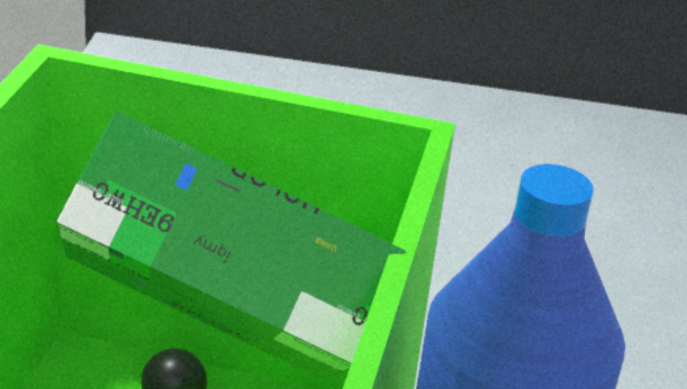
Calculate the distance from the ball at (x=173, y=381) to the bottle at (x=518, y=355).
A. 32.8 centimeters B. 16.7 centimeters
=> A. 32.8 centimeters
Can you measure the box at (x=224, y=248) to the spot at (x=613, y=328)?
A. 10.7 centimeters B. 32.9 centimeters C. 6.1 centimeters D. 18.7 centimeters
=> D. 18.7 centimeters
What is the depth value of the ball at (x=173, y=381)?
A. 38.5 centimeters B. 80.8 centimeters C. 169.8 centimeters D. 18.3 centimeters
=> B. 80.8 centimeters
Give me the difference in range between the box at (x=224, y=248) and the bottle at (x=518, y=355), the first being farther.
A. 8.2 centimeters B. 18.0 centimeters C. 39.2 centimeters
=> A. 8.2 centimeters
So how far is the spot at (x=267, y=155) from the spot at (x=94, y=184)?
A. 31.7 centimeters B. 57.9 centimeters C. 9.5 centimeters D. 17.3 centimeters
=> D. 17.3 centimeters
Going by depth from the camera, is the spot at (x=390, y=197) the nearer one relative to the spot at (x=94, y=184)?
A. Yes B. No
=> B. No
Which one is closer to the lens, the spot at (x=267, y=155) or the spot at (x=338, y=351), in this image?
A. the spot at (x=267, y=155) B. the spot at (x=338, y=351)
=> B. the spot at (x=338, y=351)
